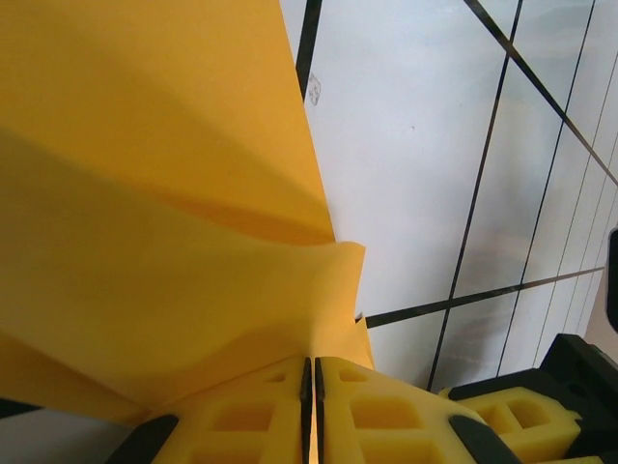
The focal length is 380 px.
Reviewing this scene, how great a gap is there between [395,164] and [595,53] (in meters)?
0.217

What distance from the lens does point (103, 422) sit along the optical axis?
0.204 feet

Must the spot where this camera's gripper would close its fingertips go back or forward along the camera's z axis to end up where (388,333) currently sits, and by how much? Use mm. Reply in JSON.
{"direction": "forward", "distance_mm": 30}

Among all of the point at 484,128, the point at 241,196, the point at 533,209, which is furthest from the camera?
the point at 533,209

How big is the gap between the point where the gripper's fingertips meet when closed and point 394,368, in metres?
0.050

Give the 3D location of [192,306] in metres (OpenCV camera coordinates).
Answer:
(-0.020, 0.013, 0.068)

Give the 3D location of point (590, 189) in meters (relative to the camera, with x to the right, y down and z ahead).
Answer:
(0.238, -0.037, 0.318)

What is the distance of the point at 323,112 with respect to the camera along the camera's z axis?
0.082 meters

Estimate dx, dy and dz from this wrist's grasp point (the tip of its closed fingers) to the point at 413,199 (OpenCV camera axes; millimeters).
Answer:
(31, -45, 23)

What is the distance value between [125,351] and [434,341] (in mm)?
123

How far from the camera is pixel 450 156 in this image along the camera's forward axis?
127 mm

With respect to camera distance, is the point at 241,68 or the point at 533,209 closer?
the point at 241,68

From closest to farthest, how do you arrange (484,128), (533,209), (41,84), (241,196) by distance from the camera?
(41,84), (241,196), (484,128), (533,209)

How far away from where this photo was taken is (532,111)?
6.89 inches

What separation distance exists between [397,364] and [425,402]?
0.068 metres

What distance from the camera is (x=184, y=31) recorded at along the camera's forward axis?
0.188 feet

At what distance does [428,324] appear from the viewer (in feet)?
0.474

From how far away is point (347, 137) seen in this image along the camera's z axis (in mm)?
89

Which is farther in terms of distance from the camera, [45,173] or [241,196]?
[241,196]

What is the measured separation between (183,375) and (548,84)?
205 millimetres

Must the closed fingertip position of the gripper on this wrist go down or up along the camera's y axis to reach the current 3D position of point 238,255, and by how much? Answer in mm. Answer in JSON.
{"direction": "up", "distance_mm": 30}

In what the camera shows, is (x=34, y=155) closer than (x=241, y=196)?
Yes

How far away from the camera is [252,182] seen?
0.237 feet

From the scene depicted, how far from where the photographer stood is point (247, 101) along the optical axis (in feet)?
0.221

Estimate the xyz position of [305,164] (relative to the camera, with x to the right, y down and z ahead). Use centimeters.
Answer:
(0.0, -1.5, 8.0)

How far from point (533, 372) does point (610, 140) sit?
29.6 cm

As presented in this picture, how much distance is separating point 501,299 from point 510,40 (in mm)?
128
